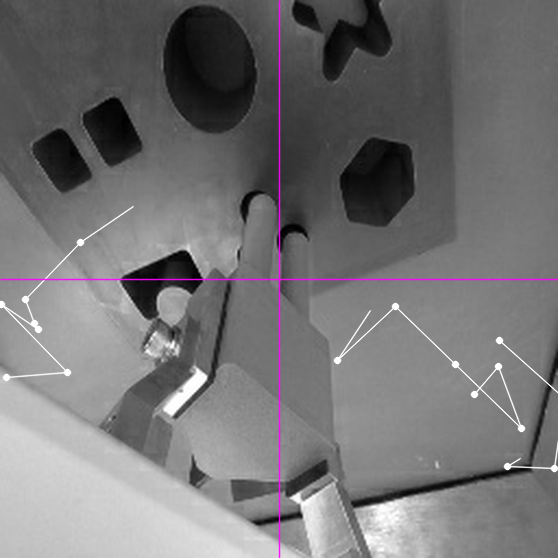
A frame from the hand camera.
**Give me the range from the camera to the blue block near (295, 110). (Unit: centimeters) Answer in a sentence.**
In this image, the depth of the blue block near (295, 110) is roughly 16.9 centimeters.

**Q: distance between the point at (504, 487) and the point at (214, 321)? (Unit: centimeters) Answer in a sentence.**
The segment joining the point at (504, 487) and the point at (214, 321) has a length of 51.9 centimeters.

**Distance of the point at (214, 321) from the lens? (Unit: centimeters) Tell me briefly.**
The point at (214, 321) sits 11.8 centimeters from the camera.

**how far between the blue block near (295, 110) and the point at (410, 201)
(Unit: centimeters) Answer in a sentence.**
Between the blue block near (295, 110) and the point at (410, 201), the distance is 7.8 centimeters.

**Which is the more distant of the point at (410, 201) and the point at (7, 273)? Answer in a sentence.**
Comparing the point at (7, 273) and the point at (410, 201), the more distant object is the point at (7, 273).

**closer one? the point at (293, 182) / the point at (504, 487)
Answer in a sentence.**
Of the point at (504, 487) and the point at (293, 182), the one nearer the lens is the point at (293, 182).

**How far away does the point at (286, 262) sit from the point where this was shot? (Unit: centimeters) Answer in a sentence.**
Seen from the camera, the point at (286, 262) lies at a depth of 18.4 centimeters.

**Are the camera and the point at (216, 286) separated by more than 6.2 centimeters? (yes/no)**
Yes

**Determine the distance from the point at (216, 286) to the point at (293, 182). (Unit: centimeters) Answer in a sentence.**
The Euclidean distance from the point at (216, 286) to the point at (293, 182) measures 7.9 centimeters.

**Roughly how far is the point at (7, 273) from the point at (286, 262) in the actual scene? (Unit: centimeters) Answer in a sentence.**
Between the point at (7, 273) and the point at (286, 262), the distance is 24.5 centimeters.

